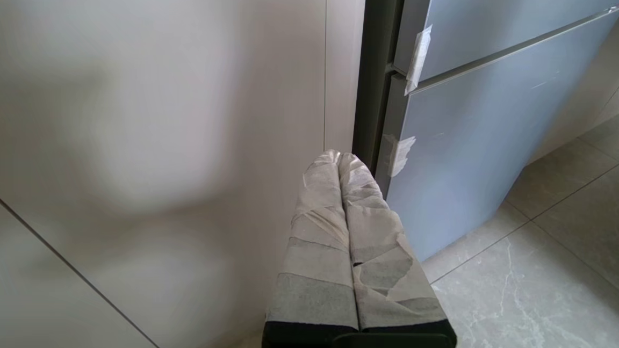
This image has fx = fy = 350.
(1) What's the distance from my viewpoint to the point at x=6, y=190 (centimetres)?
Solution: 41.9 cm
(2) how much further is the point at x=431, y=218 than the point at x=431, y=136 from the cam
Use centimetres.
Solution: 28.9 cm
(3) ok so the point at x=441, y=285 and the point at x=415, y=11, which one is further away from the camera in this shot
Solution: the point at x=441, y=285
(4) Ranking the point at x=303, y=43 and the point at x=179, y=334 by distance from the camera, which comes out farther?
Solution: the point at x=179, y=334
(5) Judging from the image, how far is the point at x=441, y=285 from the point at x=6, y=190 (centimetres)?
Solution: 114.9 cm
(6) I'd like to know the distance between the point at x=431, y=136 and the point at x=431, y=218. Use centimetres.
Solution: 36.2 cm
